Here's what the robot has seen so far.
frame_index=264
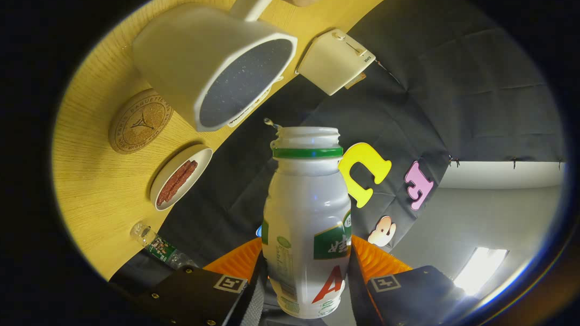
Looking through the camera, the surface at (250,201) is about 0.70 m away.
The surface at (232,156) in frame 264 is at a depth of 0.69 m.
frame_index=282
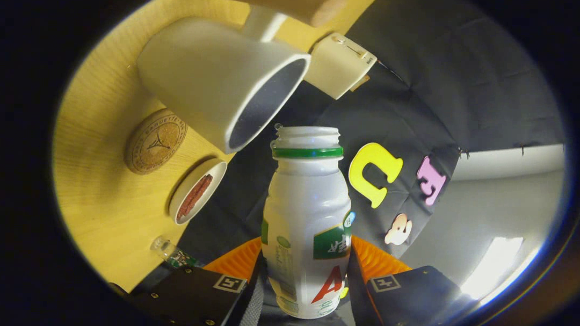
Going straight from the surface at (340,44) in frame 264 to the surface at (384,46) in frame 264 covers 0.65 m.
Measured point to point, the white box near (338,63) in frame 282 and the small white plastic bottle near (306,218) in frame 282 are 0.49 m apart.
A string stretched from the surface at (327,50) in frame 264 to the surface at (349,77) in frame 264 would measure 0.12 m.
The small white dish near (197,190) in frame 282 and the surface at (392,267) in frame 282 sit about 0.39 m from each other.
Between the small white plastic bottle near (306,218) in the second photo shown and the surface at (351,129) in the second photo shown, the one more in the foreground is the small white plastic bottle near (306,218) in the second photo shown.
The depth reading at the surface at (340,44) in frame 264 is 0.35 m.
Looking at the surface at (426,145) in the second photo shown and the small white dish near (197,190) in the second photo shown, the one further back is the surface at (426,145) in the second photo shown.
